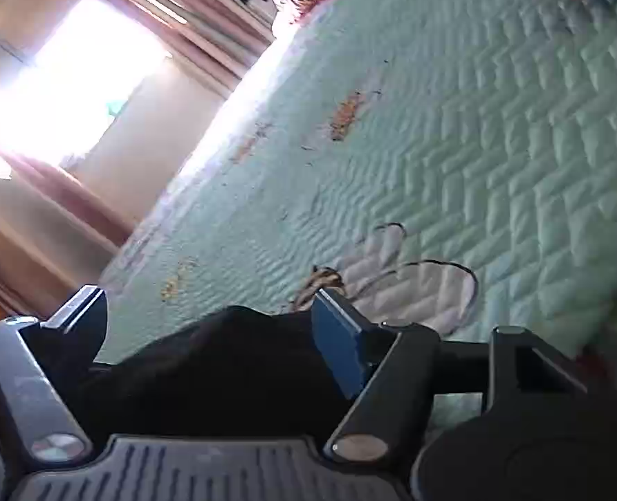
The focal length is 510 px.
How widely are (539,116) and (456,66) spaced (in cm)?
13.6

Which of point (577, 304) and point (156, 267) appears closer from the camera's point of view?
point (577, 304)

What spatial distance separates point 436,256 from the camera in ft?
0.84

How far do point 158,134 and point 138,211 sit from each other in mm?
420

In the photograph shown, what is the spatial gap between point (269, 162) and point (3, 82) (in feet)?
9.89

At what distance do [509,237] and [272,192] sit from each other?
0.40 metres

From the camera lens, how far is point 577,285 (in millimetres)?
169

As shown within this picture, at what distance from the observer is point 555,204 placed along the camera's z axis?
0.656 ft

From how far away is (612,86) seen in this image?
199 millimetres

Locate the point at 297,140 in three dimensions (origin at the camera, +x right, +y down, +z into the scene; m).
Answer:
(-0.013, -0.136, 0.632)

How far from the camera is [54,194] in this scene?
2393 millimetres

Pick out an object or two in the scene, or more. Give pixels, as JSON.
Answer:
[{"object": "black garment", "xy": [218, 374]}]

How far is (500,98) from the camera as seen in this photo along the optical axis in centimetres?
28.0

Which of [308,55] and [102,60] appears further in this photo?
[102,60]

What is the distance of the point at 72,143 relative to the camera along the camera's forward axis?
2.56m

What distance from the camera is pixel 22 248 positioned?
7.617 ft

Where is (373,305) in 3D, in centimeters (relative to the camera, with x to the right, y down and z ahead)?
(3.5, 3.0, 27.8)

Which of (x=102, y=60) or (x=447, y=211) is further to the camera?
(x=102, y=60)
